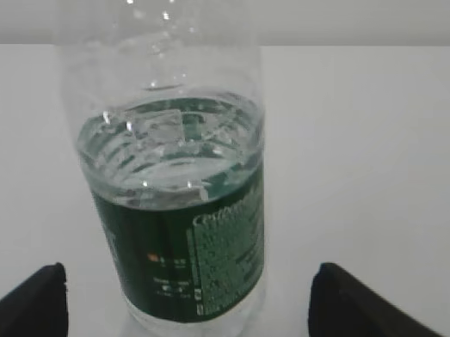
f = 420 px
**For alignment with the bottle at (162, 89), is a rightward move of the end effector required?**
No

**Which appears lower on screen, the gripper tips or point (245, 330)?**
Point (245, 330)

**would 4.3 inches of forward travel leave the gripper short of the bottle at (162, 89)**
Yes

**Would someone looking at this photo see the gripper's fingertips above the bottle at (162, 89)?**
No

